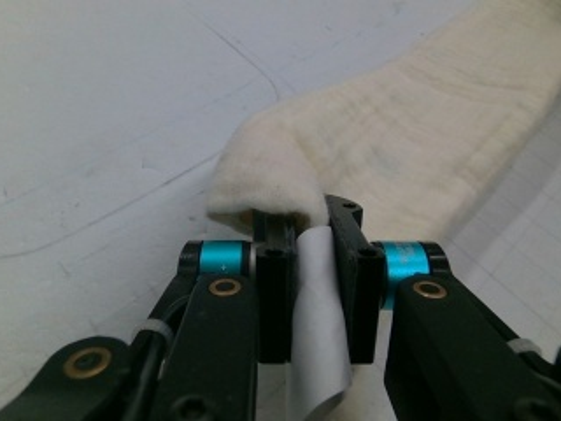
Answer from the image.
From where this photo was taken, how far away is the point at column 326, row 190?
Answer:
approx. 142 millimeters
Identify whichever of the point at column 347, row 162 and the point at column 79, row 249 lies farther from the camera.
Answer:
the point at column 347, row 162
Tell me the distance from the viewpoint to the point at column 242, row 67.
Answer:
approx. 188 millimeters
the depth at the point at column 183, row 267?
Answer:
approx. 83 millimeters
distance camera the point at column 347, row 137
Answer:
approx. 163 millimeters
Guess how far the point at column 44, row 348 is from the lens.
Answer:
approx. 105 millimeters
In the actual world, the point at column 183, row 267 is how far from the point at column 44, row 348?
Answer:
approx. 57 millimeters
